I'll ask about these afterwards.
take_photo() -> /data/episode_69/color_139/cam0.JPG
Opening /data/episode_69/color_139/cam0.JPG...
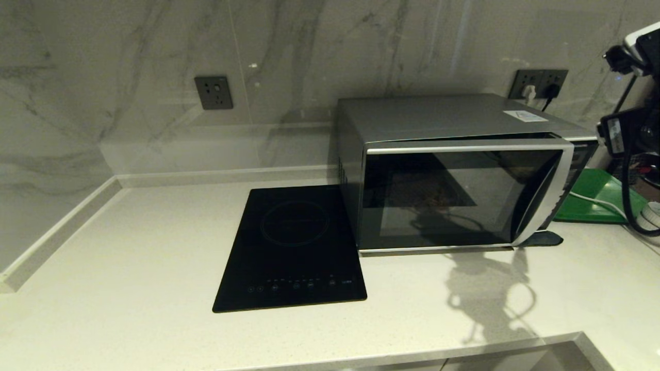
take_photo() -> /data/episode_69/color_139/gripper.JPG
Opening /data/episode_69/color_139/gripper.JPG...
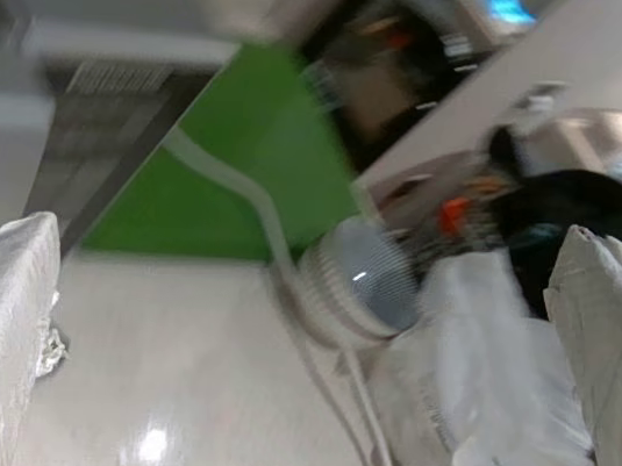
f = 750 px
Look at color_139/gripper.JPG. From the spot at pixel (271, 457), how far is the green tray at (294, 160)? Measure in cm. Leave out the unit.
34.6
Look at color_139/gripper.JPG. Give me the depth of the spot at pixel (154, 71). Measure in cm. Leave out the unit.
28.0
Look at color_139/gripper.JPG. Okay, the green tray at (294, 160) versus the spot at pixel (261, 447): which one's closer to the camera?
spot at pixel (261, 447)
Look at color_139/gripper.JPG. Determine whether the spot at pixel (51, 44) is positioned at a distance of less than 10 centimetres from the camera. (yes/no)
no
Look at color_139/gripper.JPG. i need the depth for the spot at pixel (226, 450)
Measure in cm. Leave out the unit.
55.1
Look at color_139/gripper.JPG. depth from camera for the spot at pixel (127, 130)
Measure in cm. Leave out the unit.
30.3
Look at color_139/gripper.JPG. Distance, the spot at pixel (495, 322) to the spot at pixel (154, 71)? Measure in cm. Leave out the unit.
49.2
